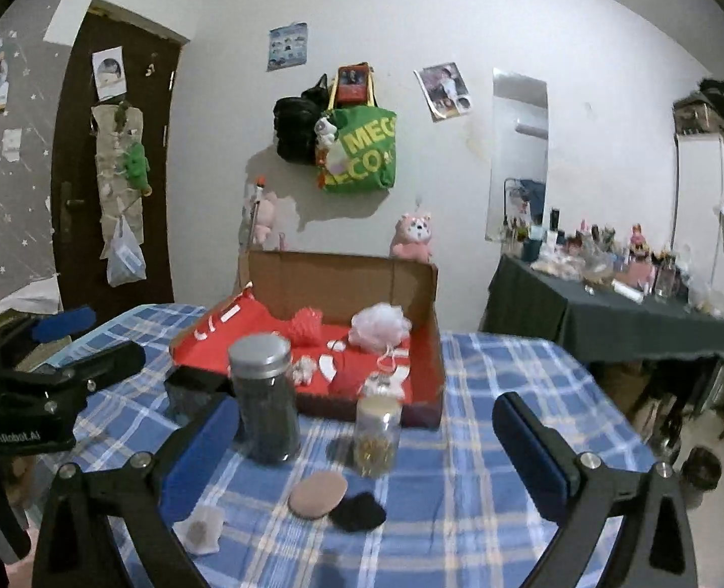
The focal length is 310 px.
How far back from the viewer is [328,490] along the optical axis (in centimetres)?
23.0

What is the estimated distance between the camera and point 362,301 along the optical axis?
1.852 ft

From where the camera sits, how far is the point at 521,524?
19.1 centimetres

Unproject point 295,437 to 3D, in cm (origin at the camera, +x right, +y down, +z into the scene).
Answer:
(-6.5, 14.0, 27.4)

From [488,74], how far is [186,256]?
6.176ft

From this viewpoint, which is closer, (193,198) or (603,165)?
(603,165)

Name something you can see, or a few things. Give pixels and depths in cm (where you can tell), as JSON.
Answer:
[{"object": "open cardboard box", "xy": [343, 280], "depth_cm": 55.8}, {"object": "cluttered side table", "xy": [605, 310], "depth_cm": 71.7}, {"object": "white mesh puff", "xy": [380, 325]}, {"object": "small glass jar", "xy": [376, 436]}, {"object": "grey lid", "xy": [261, 355], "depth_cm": 24.0}, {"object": "red mesh puff", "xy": [307, 326]}]

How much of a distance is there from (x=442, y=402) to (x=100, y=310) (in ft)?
4.984

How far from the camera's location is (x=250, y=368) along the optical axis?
229 millimetres

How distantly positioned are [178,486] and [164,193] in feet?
6.169

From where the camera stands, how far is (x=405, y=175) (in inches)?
52.05

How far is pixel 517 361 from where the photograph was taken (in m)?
0.474

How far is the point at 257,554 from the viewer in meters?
0.169

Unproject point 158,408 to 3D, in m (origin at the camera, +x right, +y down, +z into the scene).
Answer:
(-0.264, 0.145, 0.316)

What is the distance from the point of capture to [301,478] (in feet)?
0.843

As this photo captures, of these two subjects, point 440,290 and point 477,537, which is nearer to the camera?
point 477,537

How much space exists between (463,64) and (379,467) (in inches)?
62.47

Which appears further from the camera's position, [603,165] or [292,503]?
[603,165]
